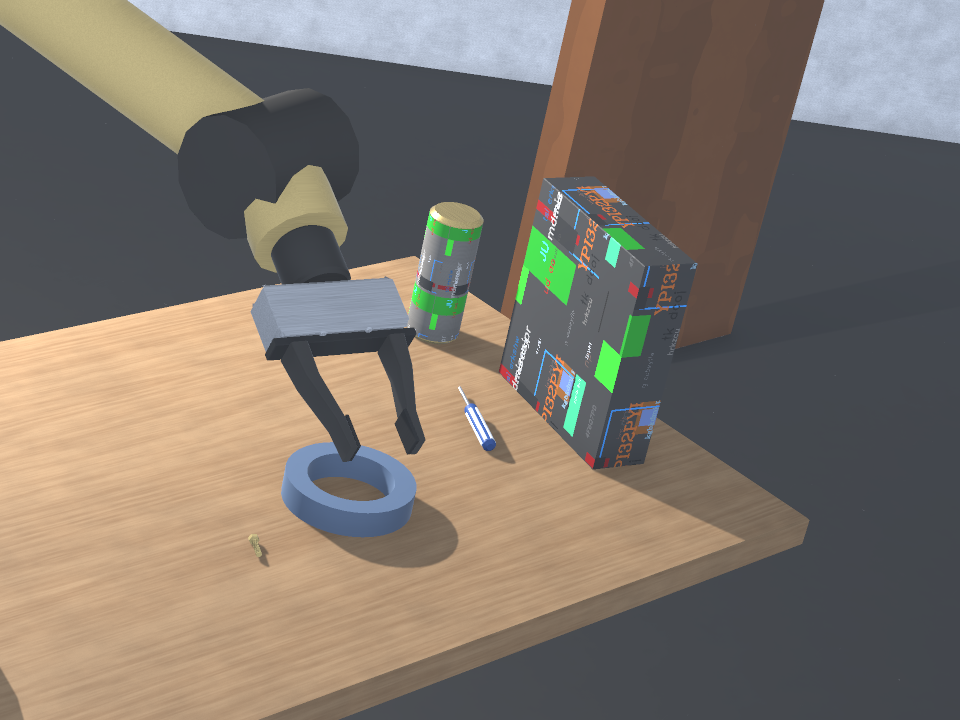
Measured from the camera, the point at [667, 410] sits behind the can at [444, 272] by 1.79 meters.
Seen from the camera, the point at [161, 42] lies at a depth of 1.54 meters.
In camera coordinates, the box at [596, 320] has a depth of 2.06 meters.
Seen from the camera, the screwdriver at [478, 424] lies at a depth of 2.09 meters.
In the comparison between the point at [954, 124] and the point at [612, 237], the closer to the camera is the point at [612, 237].
